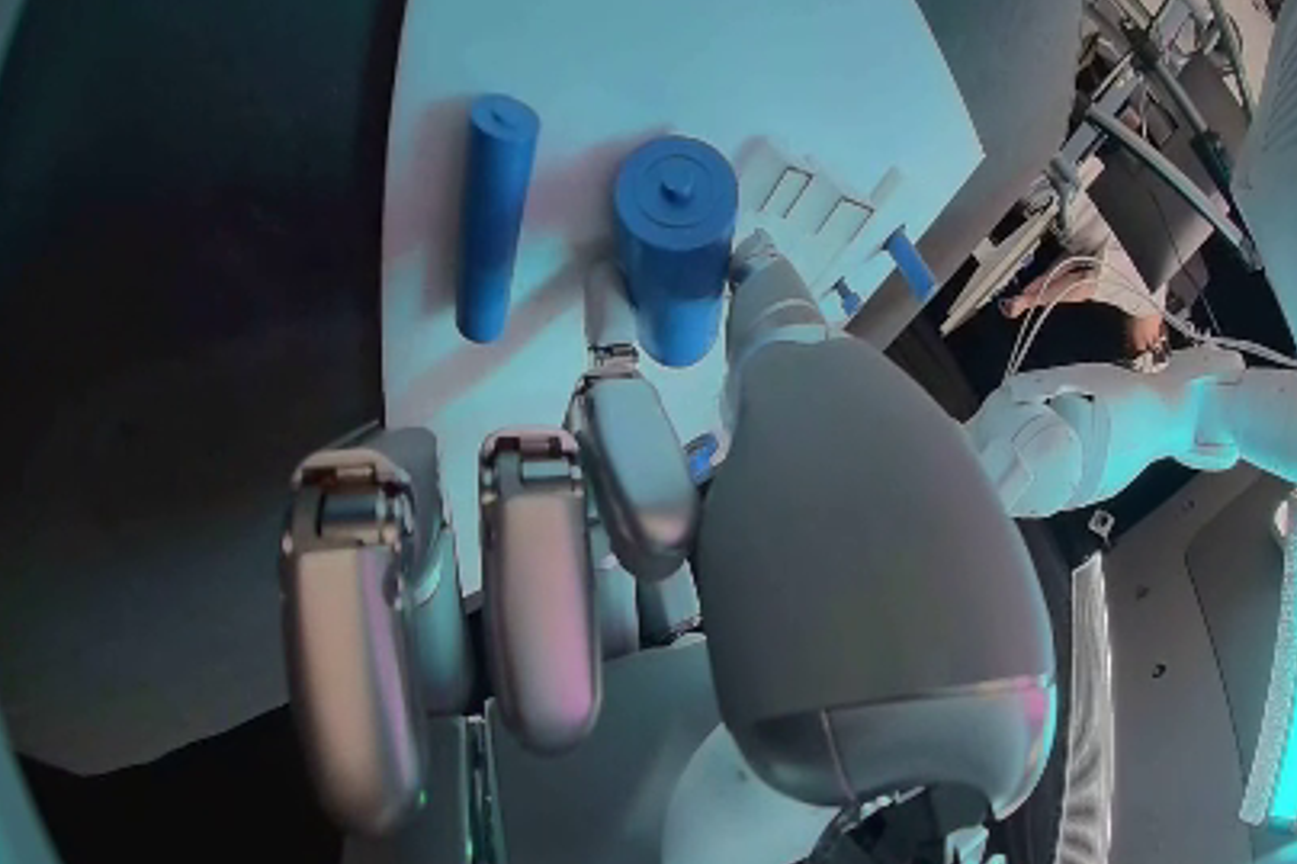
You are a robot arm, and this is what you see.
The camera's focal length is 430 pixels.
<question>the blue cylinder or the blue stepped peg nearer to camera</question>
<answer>The blue cylinder.</answer>
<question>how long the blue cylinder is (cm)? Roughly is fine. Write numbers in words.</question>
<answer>Five centimetres.</answer>
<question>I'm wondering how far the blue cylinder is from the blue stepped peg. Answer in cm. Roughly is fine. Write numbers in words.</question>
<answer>Four centimetres.</answer>
